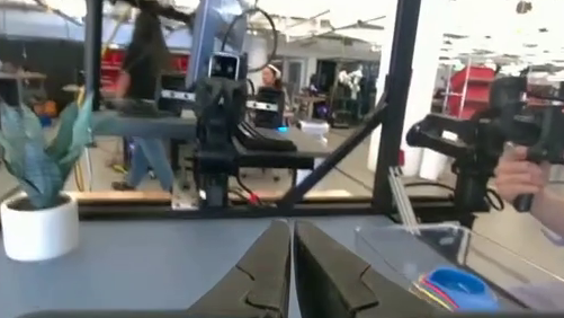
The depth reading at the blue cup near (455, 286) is 37.9cm.
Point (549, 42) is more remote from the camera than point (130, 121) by 329.7cm.
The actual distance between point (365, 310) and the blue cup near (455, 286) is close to 37.6cm.
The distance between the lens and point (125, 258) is 51.4cm.
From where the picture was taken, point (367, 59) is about 477.8cm away.
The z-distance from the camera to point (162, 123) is 101.2cm.
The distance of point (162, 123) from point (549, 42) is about 484.5cm.
